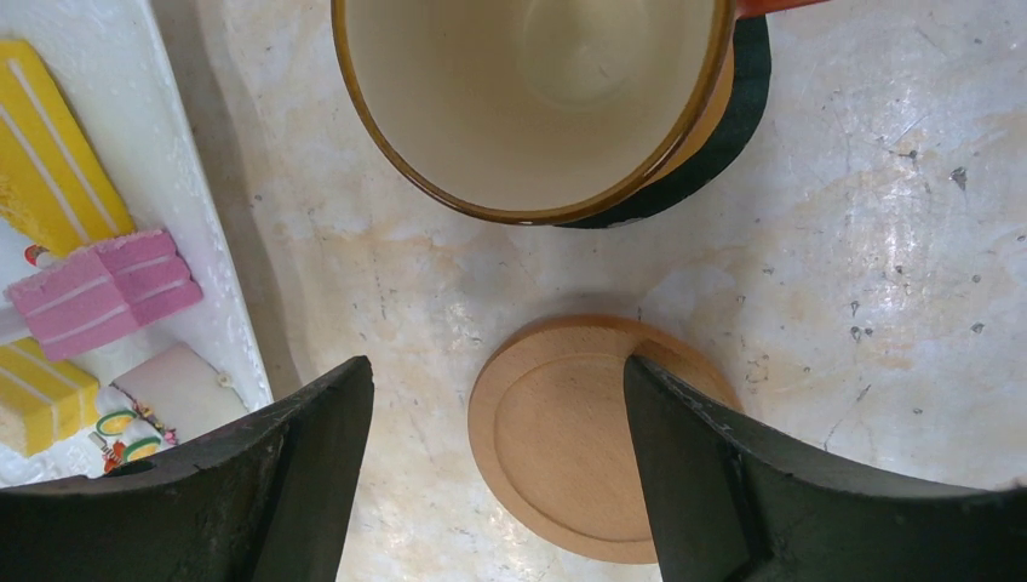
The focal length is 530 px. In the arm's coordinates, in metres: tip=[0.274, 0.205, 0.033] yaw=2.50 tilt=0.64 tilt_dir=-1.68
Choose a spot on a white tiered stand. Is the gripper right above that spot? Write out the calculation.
White tiered stand: at (151, 146)
Where the gripper would land: (515, 348)
Gap right in the picture ~ -0.137 m
Gap up in the picture ~ 0.057 m
Picture right, in the arm's axes = (cos(yaw), sin(yaw)) = (cos(2.50), sin(2.50)) = (-0.801, 0.598)
Picture up, in the arm's axes = (-sin(yaw), cos(yaw)) = (-0.598, -0.801)
Move = gap right * picture right + gap up * picture up = -0.137 * (-0.801, 0.598) + 0.057 * (-0.598, -0.801) = (0.076, -0.128) m
New position = tip + move = (0.274, 0.205) + (0.076, -0.128) = (0.350, 0.077) m
Distance to move = sqrt(0.076**2 + (-0.128)**2) = 0.149 m
Lined up (within 0.02 m)? 0.149 >= 0.02, so no
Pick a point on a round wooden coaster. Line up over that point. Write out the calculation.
Round wooden coaster: at (569, 449)
Where the gripper would land: (515, 348)
Gap right in the picture ~ 0.018 m
Gap up in the picture ~ -0.033 m
Picture right, in the arm's axes = (cos(yaw), sin(yaw)) = (cos(2.50), sin(2.50)) = (-0.801, 0.598)
Picture up, in the arm's axes = (-sin(yaw), cos(yaw)) = (-0.598, -0.801)
Move = gap right * picture right + gap up * picture up = 0.018 * (-0.801, 0.598) + (-0.033) * (-0.598, -0.801) = (0.005, 0.037) m
New position = tip + move = (0.274, 0.205) + (0.005, 0.037) = (0.279, 0.242) m
Distance to move = sqrt(0.005**2 + 0.037**2) = 0.037 m
Lined up to begin with (within 0.02 m)? 0.037 >= 0.02, so no
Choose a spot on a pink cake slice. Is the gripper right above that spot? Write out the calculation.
Pink cake slice: at (103, 291)
Where the gripper would land: (515, 348)
Gap right in the picture ~ -0.144 m
Gap up in the picture ~ 0.009 m
Picture right, in the arm's axes = (cos(yaw), sin(yaw)) = (cos(2.50), sin(2.50)) = (-0.801, 0.598)
Picture up, in the arm's axes = (-sin(yaw), cos(yaw)) = (-0.598, -0.801)
Move = gap right * picture right + gap up * picture up = -0.144 * (-0.801, 0.598) + 0.009 * (-0.598, -0.801) = (0.110, -0.093) m
New position = tip + move = (0.274, 0.205) + (0.110, -0.093) = (0.384, 0.112) m
Distance to move = sqrt(0.110**2 + (-0.093)**2) = 0.144 m
Lined up (within 0.02 m)? 0.144 >= 0.02, so no
